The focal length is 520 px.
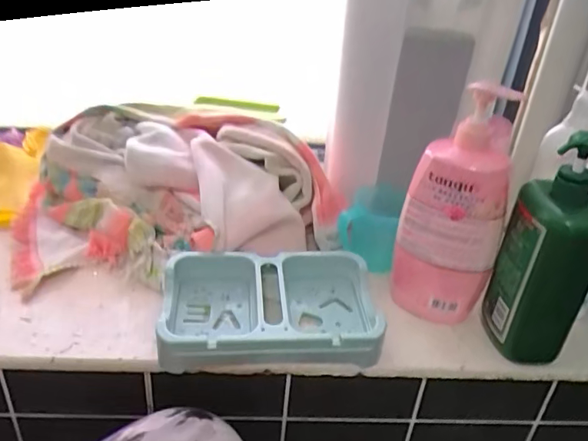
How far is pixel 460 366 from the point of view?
1.879ft

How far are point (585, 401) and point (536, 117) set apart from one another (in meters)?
0.390

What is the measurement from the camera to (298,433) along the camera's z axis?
61.7 centimetres

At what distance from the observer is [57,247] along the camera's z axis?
702mm

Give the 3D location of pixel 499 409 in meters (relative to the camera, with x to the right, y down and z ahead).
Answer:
(0.237, 0.218, 0.604)

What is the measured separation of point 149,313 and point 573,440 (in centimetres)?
53.4

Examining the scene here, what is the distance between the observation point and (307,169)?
0.687 meters

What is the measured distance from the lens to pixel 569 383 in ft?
1.916

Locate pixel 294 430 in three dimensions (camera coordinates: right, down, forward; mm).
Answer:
(1, 246, 613)

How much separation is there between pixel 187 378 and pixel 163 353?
46 millimetres

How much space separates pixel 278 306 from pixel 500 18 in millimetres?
454

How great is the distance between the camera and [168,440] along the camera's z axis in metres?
0.469

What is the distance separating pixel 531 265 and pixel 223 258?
1.127ft

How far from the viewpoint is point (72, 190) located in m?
0.733

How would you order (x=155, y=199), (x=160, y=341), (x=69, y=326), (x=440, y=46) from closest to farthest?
(x=160, y=341) → (x=69, y=326) → (x=440, y=46) → (x=155, y=199)

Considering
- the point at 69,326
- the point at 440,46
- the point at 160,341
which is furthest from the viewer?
the point at 440,46

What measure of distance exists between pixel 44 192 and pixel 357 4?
510mm

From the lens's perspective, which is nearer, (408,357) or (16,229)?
(408,357)

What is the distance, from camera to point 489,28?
0.651 metres

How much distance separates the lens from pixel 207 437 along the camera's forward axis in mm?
481

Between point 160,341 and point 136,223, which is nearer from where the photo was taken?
point 160,341

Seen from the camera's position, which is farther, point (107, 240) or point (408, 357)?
point (107, 240)

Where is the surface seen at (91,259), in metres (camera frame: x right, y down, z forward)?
(-0.262, 0.050, 0.676)
